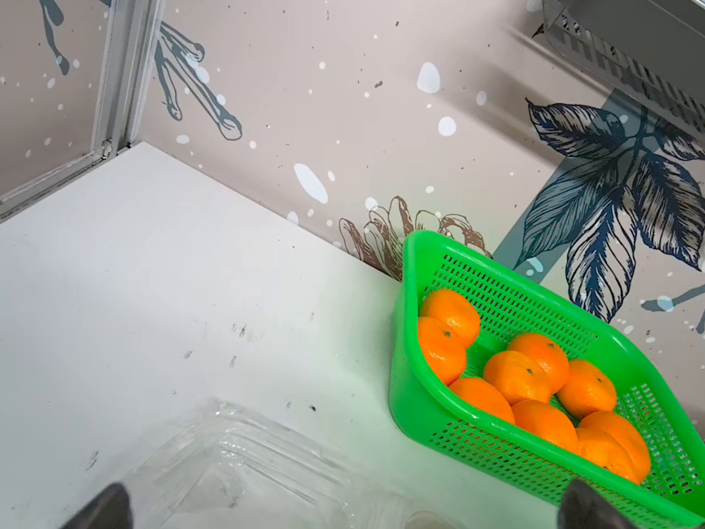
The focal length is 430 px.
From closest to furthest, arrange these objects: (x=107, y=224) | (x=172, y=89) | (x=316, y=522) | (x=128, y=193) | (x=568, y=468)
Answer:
(x=316, y=522) < (x=568, y=468) < (x=107, y=224) < (x=128, y=193) < (x=172, y=89)

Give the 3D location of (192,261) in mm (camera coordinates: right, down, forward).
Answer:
(-173, -4, 464)

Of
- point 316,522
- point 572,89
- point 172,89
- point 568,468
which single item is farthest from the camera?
point 172,89

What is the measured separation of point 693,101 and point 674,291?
362mm

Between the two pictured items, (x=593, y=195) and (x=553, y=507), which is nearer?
(x=553, y=507)

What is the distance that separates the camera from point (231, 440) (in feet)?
1.132

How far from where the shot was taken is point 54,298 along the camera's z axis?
35.8 centimetres

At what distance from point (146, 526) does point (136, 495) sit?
0.066 feet

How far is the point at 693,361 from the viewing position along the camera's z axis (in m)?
0.685

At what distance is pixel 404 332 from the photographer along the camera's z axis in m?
0.392

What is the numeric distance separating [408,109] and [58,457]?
48.8 centimetres

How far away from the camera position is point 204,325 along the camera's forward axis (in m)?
0.412

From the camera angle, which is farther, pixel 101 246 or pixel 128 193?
pixel 128 193

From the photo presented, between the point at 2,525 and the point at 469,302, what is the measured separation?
1.661 feet

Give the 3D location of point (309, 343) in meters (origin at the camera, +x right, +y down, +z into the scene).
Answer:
(-0.046, 0.077, 0.459)

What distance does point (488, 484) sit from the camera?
17.31 inches

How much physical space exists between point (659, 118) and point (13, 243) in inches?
27.88

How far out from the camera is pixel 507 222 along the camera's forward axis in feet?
2.021

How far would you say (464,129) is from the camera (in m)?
0.561

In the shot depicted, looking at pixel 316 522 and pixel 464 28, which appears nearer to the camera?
pixel 316 522

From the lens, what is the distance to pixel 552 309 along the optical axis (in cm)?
59.0

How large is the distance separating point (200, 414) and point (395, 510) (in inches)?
7.07

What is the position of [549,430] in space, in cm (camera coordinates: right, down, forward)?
(18.8, 14.9, 42.5)
